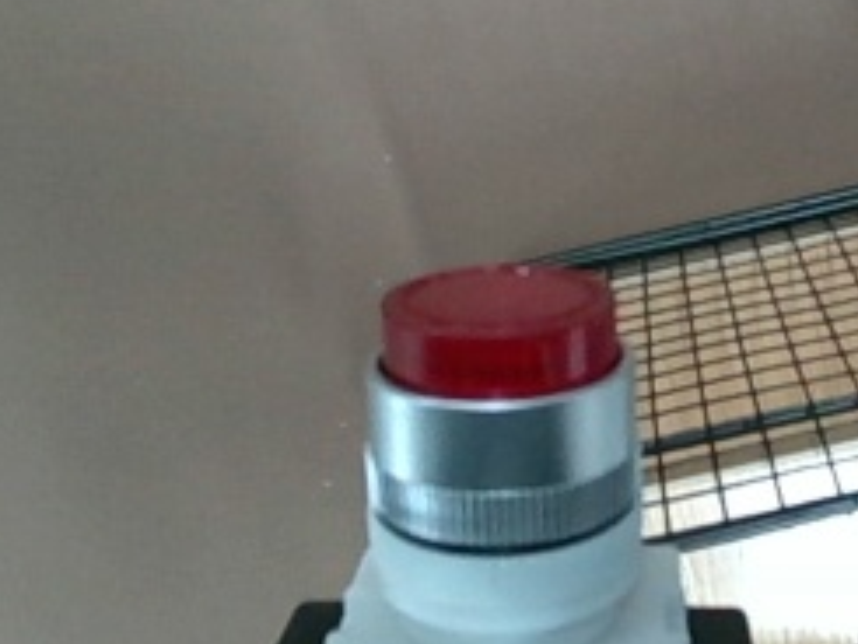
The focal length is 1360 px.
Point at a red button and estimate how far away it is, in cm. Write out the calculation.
Location: (471, 334)
Opposite edges: (386, 330), (614, 330)
Size in the image = 614 - 386 = 228 px
True size ~ 2.2 cm
Distance = focal length * true size / size in the image = 1360 * 2.2 / 228 = 13.1 cm
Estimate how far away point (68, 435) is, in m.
0.497
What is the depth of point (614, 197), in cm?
47.1
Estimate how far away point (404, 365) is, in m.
0.131
